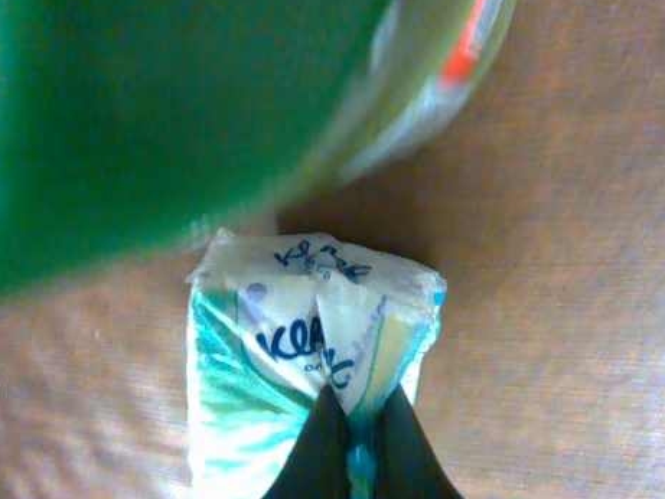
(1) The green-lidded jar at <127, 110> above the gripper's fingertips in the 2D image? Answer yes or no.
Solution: yes
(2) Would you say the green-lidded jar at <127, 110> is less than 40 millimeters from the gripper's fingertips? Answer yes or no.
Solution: no
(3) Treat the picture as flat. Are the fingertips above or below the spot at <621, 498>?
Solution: above
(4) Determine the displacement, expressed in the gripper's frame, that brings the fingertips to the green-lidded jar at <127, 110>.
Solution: left by 54 millimeters, then up by 53 millimeters, then forward by 38 millimeters
